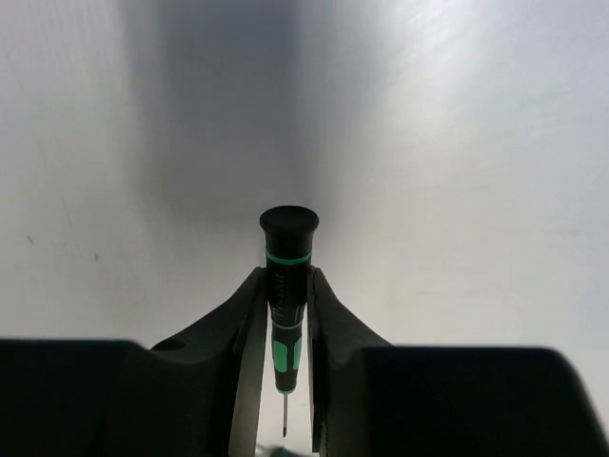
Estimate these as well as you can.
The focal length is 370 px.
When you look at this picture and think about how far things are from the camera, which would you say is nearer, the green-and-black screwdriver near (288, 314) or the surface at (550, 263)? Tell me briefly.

That's the green-and-black screwdriver near (288, 314).

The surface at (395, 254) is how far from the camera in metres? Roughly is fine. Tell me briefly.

It's 0.19 metres away.

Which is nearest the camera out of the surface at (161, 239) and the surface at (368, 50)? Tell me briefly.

Going with the surface at (368, 50).

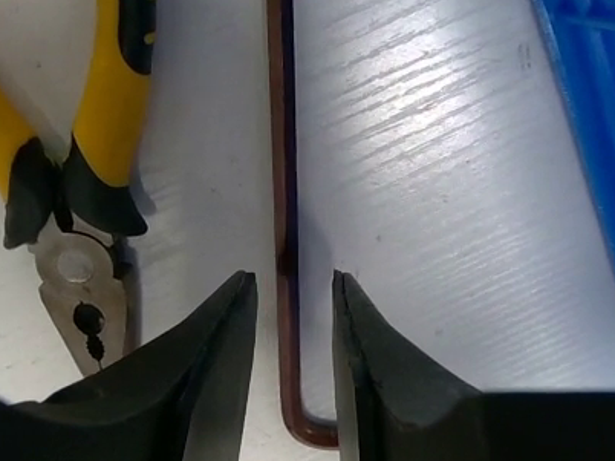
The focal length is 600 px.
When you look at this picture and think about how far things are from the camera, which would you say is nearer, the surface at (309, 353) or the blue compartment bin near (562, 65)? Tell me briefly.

That's the blue compartment bin near (562, 65).

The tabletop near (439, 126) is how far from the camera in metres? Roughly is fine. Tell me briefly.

It's 0.15 metres away.

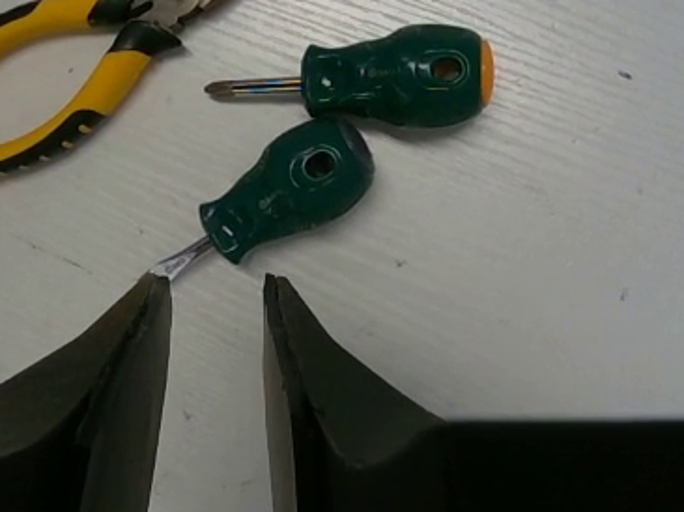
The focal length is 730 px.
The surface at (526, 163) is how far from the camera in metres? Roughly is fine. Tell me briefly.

It's 0.26 metres away.

